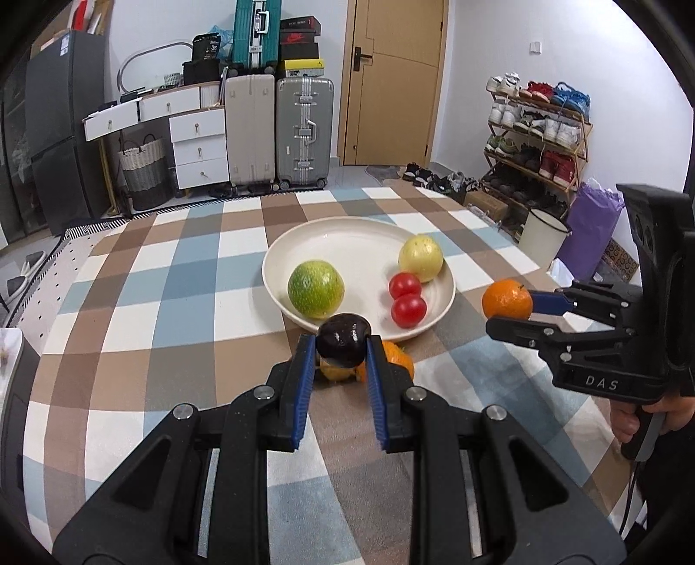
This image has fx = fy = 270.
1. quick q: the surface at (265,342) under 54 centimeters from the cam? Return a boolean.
true
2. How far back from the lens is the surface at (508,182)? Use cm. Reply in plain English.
165 centimeters from the camera.
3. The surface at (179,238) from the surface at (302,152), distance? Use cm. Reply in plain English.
158 centimeters or so.
